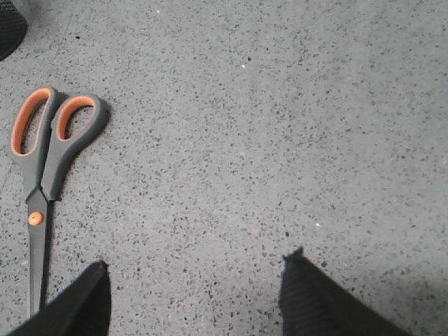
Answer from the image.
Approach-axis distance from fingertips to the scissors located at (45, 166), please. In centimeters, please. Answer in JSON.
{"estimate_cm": 18.2}

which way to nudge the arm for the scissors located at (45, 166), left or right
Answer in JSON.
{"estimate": "left"}

